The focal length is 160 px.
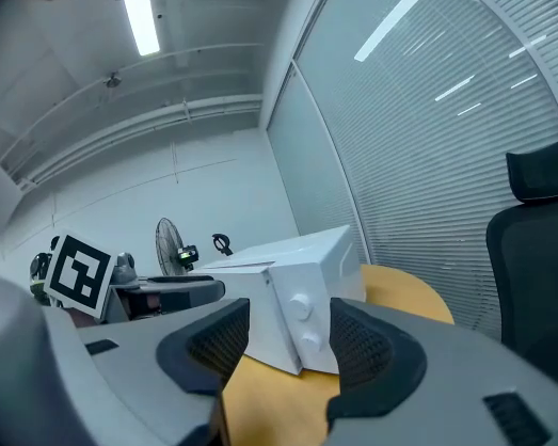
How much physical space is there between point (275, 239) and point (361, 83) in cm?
172.6

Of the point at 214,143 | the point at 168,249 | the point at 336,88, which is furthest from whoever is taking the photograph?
the point at 214,143

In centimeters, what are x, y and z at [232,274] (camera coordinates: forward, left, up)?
(30.8, 9.3, -10.2)

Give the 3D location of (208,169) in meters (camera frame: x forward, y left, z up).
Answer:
(1.973, 0.927, 0.699)

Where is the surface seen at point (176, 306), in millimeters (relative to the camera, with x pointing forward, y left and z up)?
(142, 105, -86)

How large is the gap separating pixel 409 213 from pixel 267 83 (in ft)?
6.291

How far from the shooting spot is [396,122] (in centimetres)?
54.4

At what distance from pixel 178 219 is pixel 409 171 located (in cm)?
220.7

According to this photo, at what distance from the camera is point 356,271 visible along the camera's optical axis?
1.275 ft

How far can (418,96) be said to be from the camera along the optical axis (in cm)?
40.3

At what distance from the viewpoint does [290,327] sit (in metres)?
0.265

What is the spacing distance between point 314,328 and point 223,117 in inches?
106.42

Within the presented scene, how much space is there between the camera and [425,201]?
545 mm

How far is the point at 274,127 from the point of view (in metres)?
1.726

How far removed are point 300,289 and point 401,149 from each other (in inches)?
29.69

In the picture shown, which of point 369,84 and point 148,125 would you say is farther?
point 148,125

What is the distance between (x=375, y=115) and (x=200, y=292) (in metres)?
0.949

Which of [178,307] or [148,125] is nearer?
[178,307]

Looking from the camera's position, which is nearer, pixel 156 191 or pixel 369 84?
pixel 369 84

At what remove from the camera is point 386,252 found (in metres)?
0.826

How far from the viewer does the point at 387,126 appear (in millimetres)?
592

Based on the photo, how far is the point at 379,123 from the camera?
626 millimetres

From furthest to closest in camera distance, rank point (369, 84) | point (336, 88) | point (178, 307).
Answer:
1. point (336, 88)
2. point (369, 84)
3. point (178, 307)
